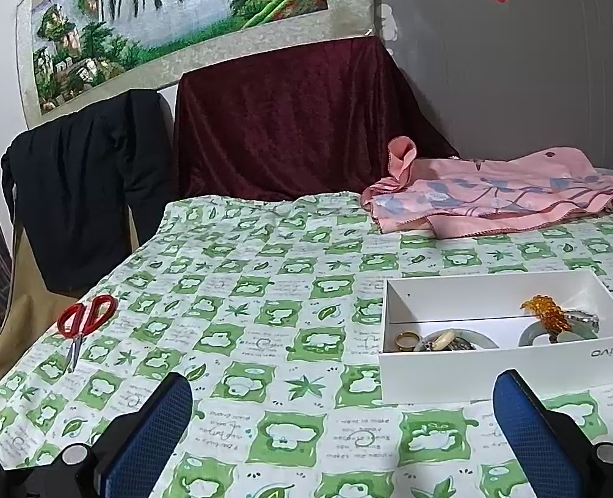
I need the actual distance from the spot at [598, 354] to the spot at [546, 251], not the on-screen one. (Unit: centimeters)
22.5 centimeters.
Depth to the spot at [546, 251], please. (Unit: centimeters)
37.9 centimeters.
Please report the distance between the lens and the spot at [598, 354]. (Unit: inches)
7.3 inches.
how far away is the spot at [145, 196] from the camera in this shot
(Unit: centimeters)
85.6 centimeters.
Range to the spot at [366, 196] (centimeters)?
59.4 centimeters.
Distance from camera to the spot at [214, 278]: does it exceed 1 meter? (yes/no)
No.
